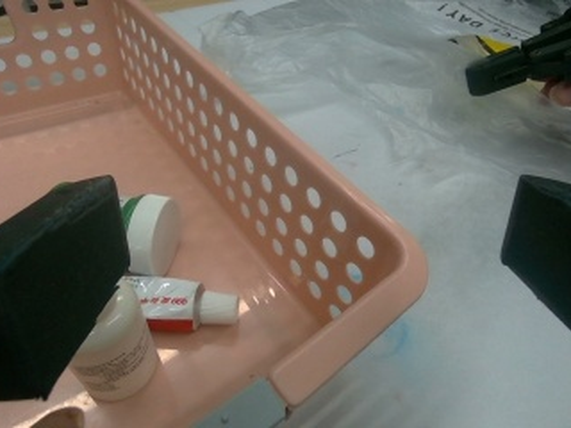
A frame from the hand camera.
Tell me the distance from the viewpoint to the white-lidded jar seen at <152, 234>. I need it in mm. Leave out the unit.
175

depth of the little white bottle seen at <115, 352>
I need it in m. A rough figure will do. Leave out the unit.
0.13

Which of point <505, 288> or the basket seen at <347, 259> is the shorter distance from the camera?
basket seen at <347, 259>

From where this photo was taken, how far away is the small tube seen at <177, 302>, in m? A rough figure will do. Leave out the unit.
0.17

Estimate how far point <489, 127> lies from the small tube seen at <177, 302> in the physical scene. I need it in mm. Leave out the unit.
297

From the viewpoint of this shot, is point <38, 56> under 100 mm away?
no

